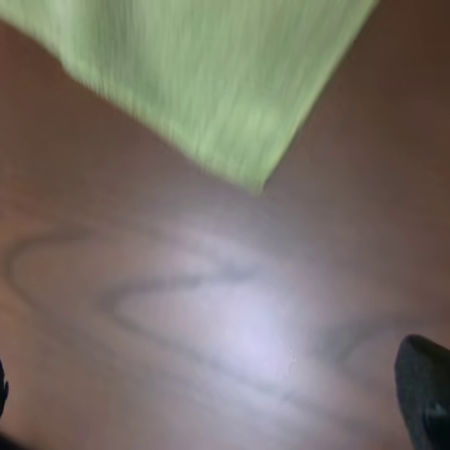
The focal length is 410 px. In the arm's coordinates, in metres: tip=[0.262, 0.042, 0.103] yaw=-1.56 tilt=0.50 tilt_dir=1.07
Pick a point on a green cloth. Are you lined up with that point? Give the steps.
Green cloth: pixel (214, 68)
Going straight down, the gripper lands at: (295, 254)
Offset right in the image ≈ -0.043 m
Offset up in the image ≈ 0.089 m
Image right, in the arm's axes = (cos(yaw), sin(yaw)) = (cos(-1.56), sin(-1.56)) = (0.011, -1.000)
Image up, in the arm's axes = (-sin(yaw), cos(yaw)) = (1.000, 0.011)
Move = offset right · image right + offset up · image up = -0.043 · (0.011, -1.000) + 0.089 · (1.000, 0.011) = (0.089, 0.044) m
New position = tip + move = (0.262, 0.042) + (0.089, 0.044) = (0.351, 0.086) m
Distance to move = √(0.089² + 0.044²) = 0.099 m
Lined up (within 0.02 m)? 0.099 ≥ 0.02, so no
